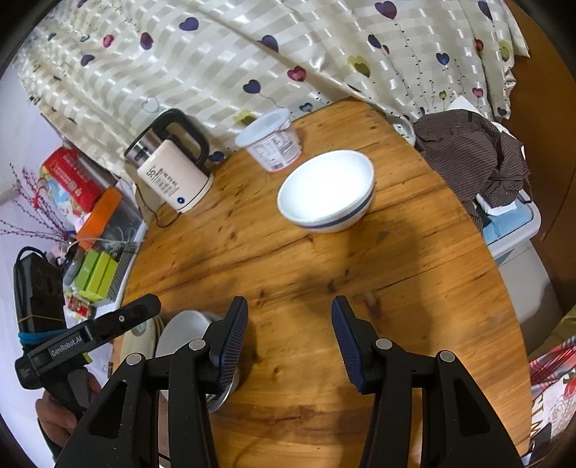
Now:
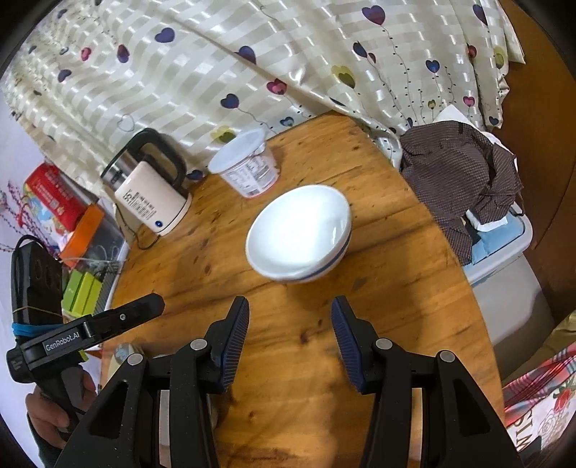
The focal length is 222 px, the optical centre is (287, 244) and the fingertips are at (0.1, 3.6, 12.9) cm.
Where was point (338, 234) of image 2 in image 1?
[363, 190]
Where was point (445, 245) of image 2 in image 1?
[458, 204]
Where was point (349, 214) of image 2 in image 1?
[372, 173]
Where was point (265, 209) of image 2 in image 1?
[294, 171]
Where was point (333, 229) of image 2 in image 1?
[359, 184]
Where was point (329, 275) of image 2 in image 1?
[355, 228]
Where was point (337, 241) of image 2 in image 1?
[361, 196]
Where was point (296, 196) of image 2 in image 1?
[324, 159]
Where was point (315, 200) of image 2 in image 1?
[342, 161]
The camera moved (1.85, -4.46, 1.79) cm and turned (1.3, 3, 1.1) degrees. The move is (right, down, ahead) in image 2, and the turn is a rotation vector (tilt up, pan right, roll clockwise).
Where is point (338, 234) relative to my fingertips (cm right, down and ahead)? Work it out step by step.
In image 1: (363, 190)
Lens distortion: too large to triangulate
Estimated depth ~ 19.0 cm
Right of the camera = (x - centre x) * depth / focal length = (338 - 287) * 19.0 / 222 = 4.4 cm
Down from the camera = (y - centre y) * depth / focal length = (234 - 244) * 19.0 / 222 = -0.9 cm
From the fingertips = (right, down, depth) - fingertips = (4.4, -0.9, 19.0) - (0.1, 3.6, 12.9) = (4.3, -4.5, 6.1) cm
Between the fingers? no
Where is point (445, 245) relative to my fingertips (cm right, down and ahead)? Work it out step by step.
In image 1: (458, 204)
Lens distortion: too large to triangulate
Estimated depth ~ 18.5 cm
Right of the camera ~ 16.1 cm
Down from the camera ~ 0.1 cm
From the fingertips = (right, down, depth) - fingertips = (16.1, 0.1, 18.5) - (0.1, 3.6, 12.9) = (16.0, -3.5, 5.6) cm
Between the fingers? no
